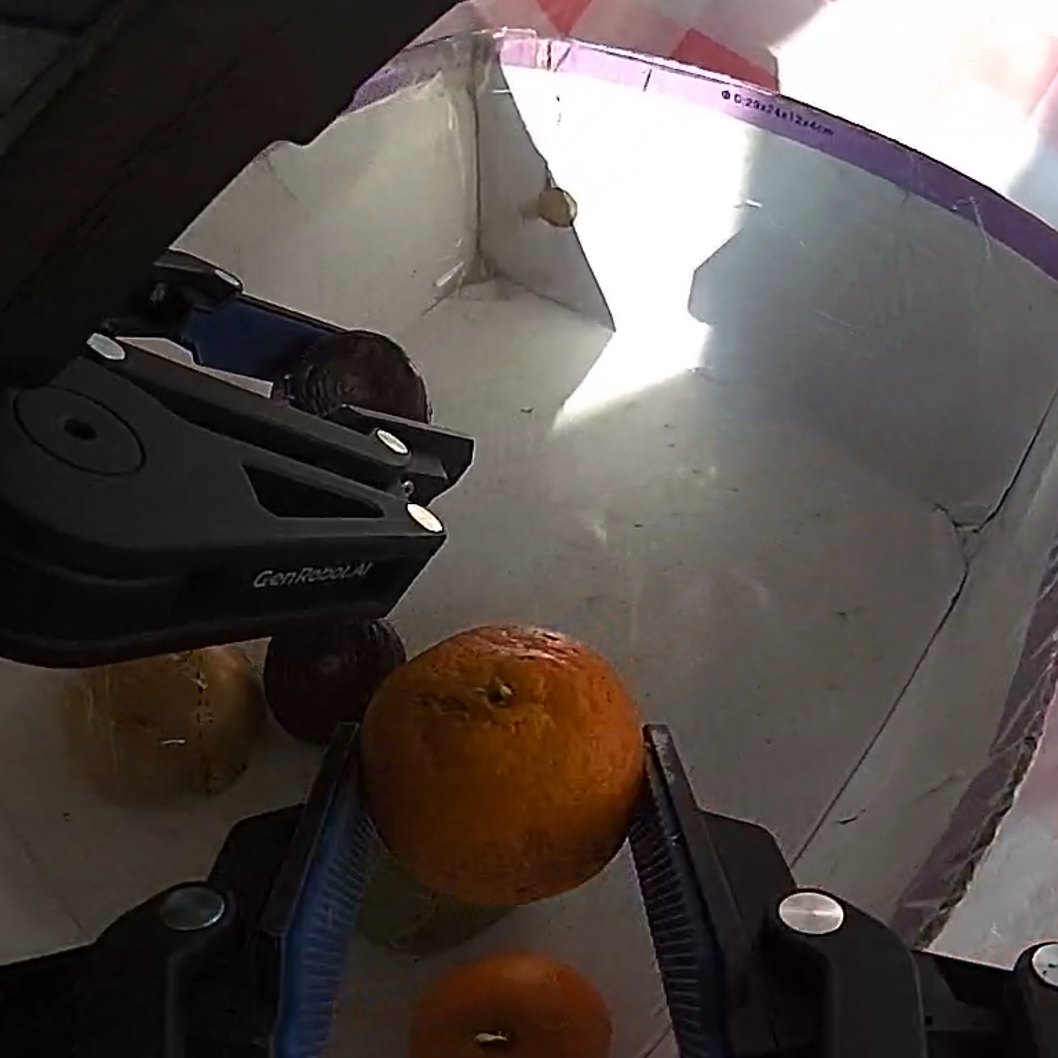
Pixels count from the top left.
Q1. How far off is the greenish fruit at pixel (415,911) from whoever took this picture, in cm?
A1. 18.8 centimetres

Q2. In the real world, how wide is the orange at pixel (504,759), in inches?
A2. 1.5 inches

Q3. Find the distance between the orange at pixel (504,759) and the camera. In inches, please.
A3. 3.9 inches

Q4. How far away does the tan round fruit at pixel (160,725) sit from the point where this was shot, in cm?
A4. 21.5 centimetres

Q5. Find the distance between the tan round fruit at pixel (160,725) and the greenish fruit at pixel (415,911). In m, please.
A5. 0.086 metres

